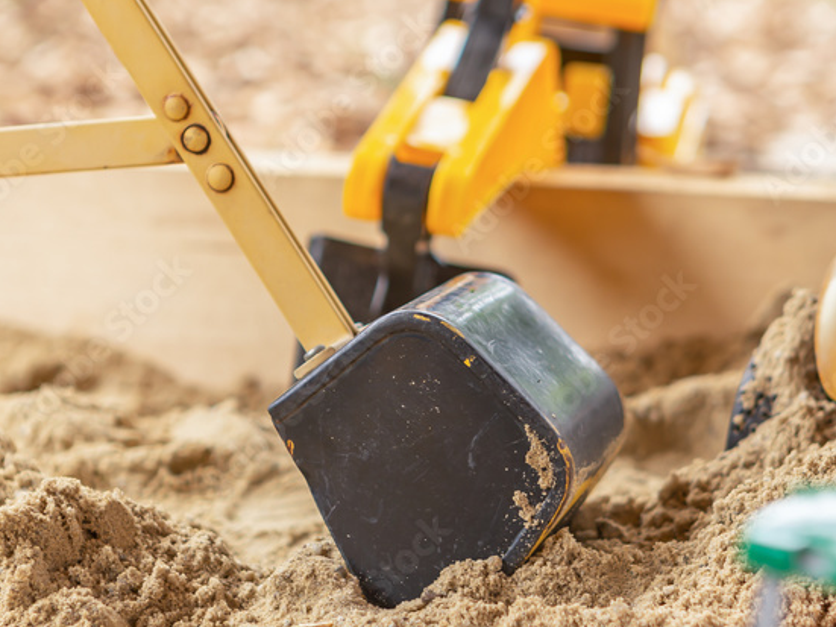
Q: Do you know how wide the black plastic part at column 451, row 434 is?
A: 12.4 centimeters
Q: Find the distance between the black plastic part at column 451, row 434 and the camera.
A: 89.6 centimeters
